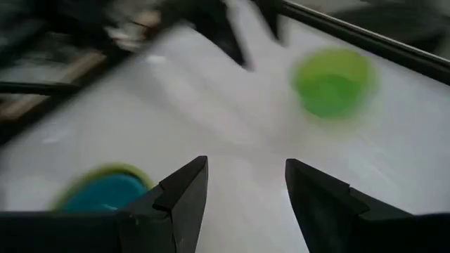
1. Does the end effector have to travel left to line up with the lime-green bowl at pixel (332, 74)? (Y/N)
N
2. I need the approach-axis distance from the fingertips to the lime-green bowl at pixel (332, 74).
Estimated 314 mm.
